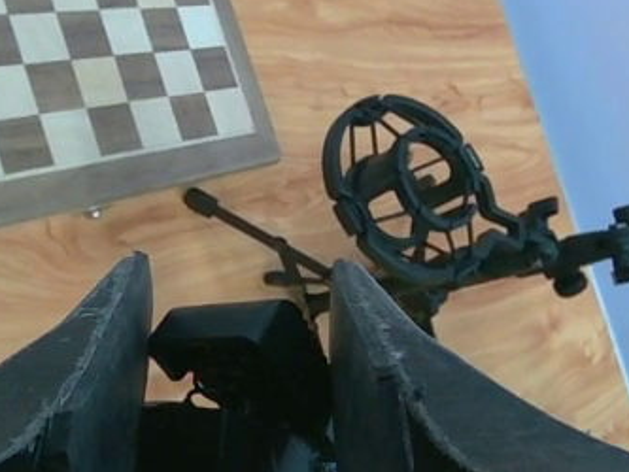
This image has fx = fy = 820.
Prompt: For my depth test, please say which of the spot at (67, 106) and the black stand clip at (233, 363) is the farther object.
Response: the spot at (67, 106)

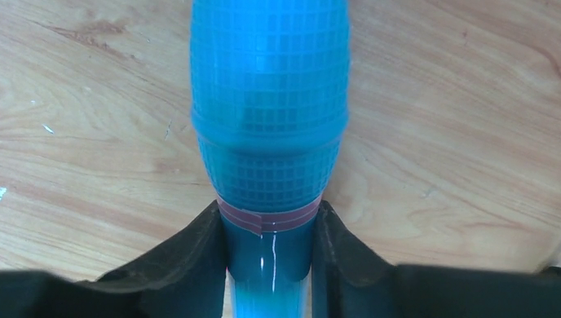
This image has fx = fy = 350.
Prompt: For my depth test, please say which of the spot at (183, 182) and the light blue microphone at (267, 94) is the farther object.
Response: the spot at (183, 182)

